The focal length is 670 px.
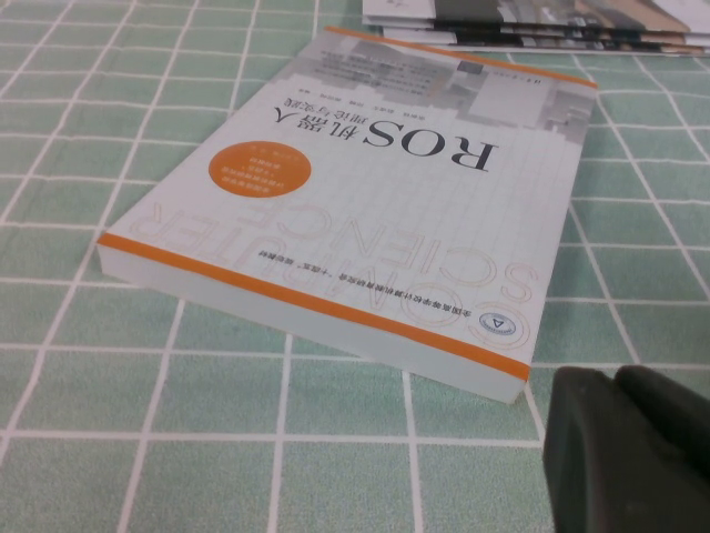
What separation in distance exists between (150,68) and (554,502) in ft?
1.339

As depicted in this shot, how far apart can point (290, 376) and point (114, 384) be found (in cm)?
6.7

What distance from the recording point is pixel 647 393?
0.330 ft

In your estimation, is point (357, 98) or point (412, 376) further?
point (357, 98)

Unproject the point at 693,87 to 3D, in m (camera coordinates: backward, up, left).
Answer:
(-0.461, 0.128, -0.235)

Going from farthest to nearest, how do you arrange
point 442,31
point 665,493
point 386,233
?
point 442,31, point 386,233, point 665,493

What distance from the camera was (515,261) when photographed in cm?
29.9

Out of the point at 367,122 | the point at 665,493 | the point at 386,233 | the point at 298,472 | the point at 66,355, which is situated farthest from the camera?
the point at 367,122

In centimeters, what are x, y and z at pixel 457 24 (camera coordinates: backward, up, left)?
(-48.2, 17.8, -7.8)

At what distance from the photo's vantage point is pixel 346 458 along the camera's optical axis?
243 millimetres

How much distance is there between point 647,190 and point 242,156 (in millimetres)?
219

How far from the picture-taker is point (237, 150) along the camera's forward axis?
13.81 inches

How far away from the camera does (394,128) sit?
37.4 centimetres

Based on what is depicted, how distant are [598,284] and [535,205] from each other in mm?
48

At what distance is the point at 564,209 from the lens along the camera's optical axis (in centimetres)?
33.0

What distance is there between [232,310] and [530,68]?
10.47 inches

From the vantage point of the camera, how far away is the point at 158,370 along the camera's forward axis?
267 millimetres

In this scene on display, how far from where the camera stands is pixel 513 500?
235 mm

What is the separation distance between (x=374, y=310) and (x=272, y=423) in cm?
6.0

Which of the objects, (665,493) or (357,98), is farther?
(357,98)

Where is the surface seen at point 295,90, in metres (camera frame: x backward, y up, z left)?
(-0.398, 0.109, 0.031)

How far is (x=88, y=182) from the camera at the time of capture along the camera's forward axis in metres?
0.352

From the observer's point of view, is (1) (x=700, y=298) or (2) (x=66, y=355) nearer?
(2) (x=66, y=355)
